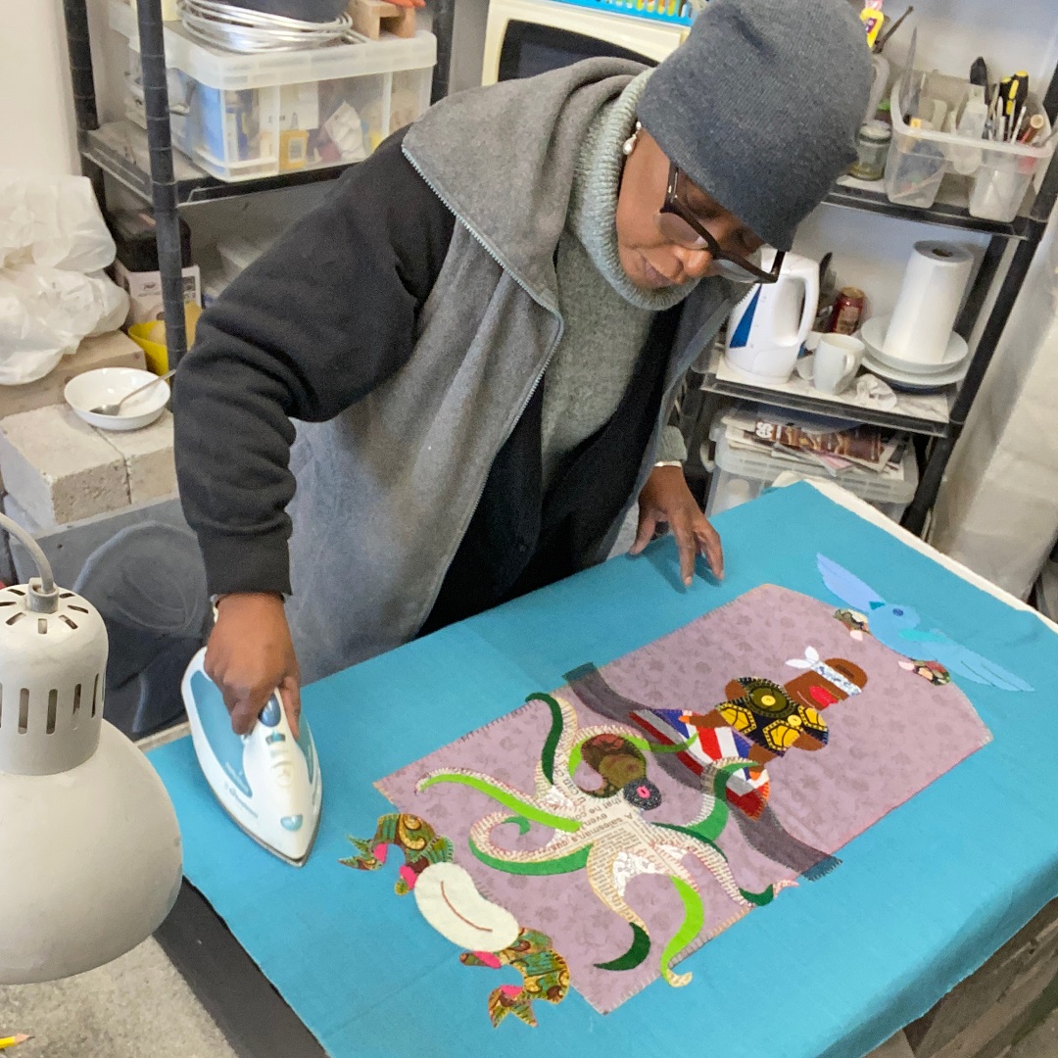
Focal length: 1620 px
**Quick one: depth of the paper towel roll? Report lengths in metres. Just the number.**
2.76

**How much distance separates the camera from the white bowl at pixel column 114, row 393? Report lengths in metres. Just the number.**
2.74

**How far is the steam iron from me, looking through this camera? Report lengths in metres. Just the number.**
1.70

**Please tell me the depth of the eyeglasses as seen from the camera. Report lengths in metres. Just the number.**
1.73

